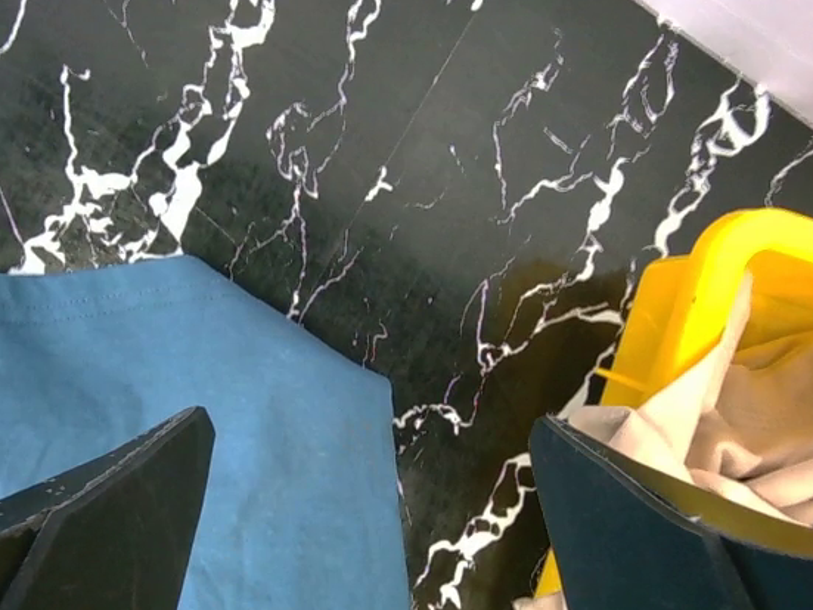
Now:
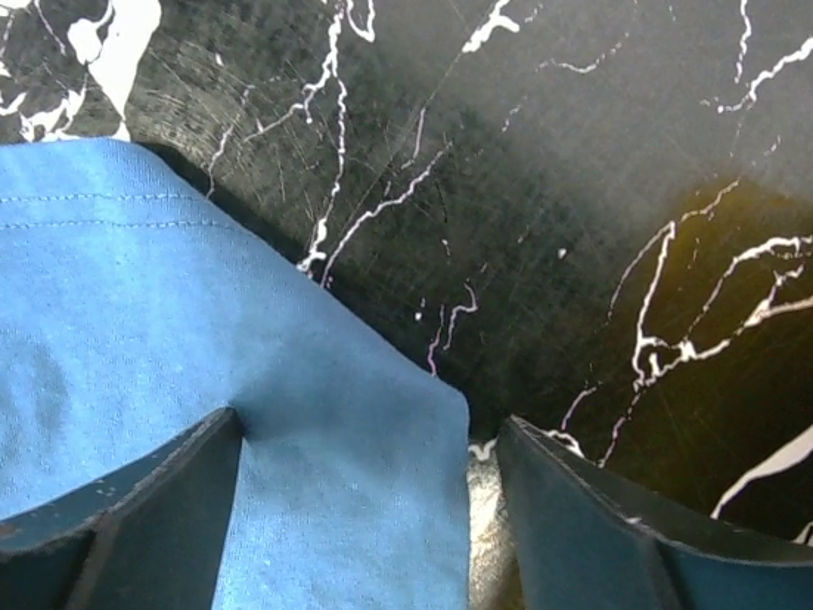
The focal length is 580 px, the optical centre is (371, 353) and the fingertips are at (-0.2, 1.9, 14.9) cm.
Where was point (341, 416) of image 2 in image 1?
[314, 405]
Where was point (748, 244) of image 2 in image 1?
[526, 288]
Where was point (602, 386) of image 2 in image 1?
[463, 374]
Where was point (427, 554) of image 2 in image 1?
[372, 491]
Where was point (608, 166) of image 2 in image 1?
[447, 253]
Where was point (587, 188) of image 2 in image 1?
[438, 265]
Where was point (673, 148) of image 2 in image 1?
[479, 242]
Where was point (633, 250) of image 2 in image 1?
[467, 296]
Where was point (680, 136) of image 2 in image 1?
[481, 236]
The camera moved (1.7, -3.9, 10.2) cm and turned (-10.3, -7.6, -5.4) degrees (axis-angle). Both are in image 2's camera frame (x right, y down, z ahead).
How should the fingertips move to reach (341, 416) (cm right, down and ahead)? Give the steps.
Match in image 1: (314, 405)
Lens distortion: small
Without the rotation = (314, 405) rotated by (10.3, 7.6, 5.4) degrees = (392, 299)
Shift in y = 299 - 416 = -117 px
Pixels from centre = 299 - 353 = -54 px
Depth = (focal length * move down - pixels from centre * move ahead) / shift = (580 * (-3.9) - (-54) * 10.2) / (-117) = (-2262 - (-550.8)) / (-117) = -1711.2 / (-117) = 14.6 cm
Right of the camera = (x - centre x) * depth / focal length = (341 - 371) * 14.6 / 580 = -0.8 cm
Down from the camera = (y - centre y) * depth / focal length = (416 - 353) * 14.6 / 580 = 1.6 cm
Offset = (right, down, depth) - fingertips = (-0.8, 1.6, 14.6) - (-0.2, 1.9, 14.9) = (-0.6, -0.3, -0.3) cm
If I closed now, would that point be between the fingertips? yes
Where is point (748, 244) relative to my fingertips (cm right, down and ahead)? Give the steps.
Match in image 1: (526, 288)
Lens distortion: small
Without the rotation = (526, 288) rotated by (10.3, 7.6, 5.4) degrees = (631, 194)
Shift in x = 631 - 748 = -117 px
Pixels from centre = 631 - 371 = 260 px
Depth = (focal length * move right - pixels from centre * move ahead) / shift = (580 * 1.7 - 260 * 10.2) / (-117) = (986 - 2652) / (-117) = -1666 / (-117) = 14.2 cm
Right of the camera ~ 9.4 cm
Down from the camera ~ -2.7 cm
Offset = (right, down, depth) - fingertips = (9.4, -2.7, 14.2) - (-0.2, 1.9, 14.9) = (9.6, -4.6, -0.7) cm
If I closed now, would that point be between the fingertips? no
